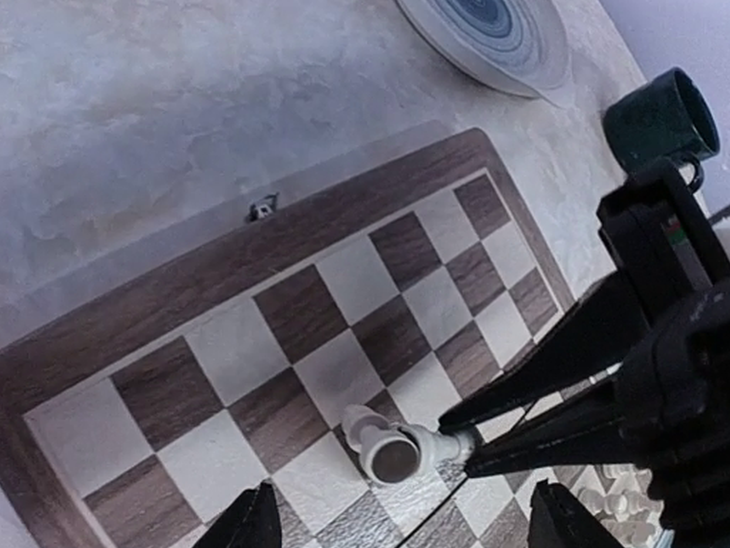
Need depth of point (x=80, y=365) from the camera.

Close to 14.8 cm.

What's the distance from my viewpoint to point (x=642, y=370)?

Around 6.0 cm.

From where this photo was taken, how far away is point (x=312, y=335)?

Approximately 19.5 cm.

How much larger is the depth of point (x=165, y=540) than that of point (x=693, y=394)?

Point (x=165, y=540) sits 9.5 cm further back.

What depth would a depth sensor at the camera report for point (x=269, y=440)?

The depth is 17.6 cm.

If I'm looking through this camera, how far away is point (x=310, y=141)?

That's 24.7 cm.

